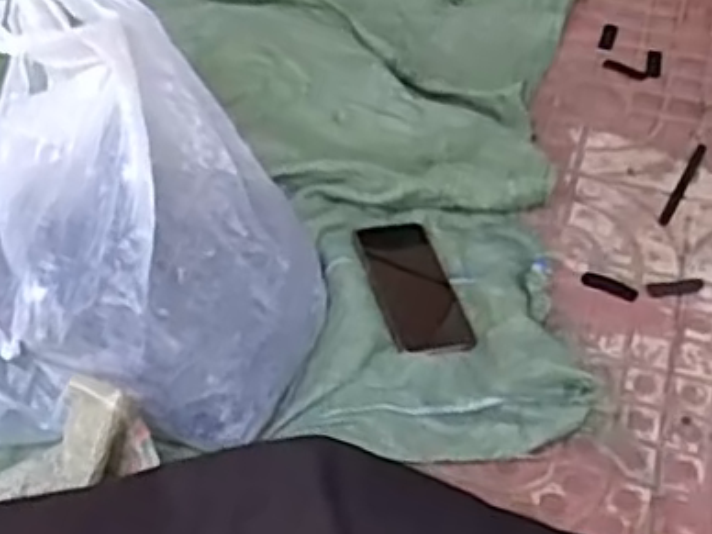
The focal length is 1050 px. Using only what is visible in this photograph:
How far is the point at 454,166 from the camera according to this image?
3.570 ft

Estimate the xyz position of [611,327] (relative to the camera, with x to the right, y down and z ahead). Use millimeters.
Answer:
(249, 59, 1032)

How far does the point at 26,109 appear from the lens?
0.946m

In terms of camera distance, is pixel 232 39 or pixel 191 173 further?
pixel 232 39

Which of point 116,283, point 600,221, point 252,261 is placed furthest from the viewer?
point 600,221

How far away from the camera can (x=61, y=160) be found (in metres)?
0.891

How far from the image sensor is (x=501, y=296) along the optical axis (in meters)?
1.013

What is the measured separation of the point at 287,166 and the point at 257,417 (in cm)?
29.1

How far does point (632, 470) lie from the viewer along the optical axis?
0.929 m

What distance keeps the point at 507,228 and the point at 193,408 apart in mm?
407

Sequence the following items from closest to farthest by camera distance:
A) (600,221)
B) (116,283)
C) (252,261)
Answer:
(116,283)
(252,261)
(600,221)

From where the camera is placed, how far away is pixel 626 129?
1.255 m

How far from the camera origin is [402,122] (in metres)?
1.177

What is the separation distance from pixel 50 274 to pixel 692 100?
2.753 feet

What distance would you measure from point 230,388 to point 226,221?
15.1 cm

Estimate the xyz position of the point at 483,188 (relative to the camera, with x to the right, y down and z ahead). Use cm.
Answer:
(13.4, -8.3, 110.7)

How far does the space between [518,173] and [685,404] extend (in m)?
0.299

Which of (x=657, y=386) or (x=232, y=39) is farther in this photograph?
(x=232, y=39)

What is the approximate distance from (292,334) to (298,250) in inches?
3.68

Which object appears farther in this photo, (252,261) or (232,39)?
(232,39)

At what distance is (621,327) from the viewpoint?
1034 millimetres

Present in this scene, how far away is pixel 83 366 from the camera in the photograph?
853 mm

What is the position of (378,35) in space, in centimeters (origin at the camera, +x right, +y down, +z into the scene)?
(2.9, -29.1, 131.0)
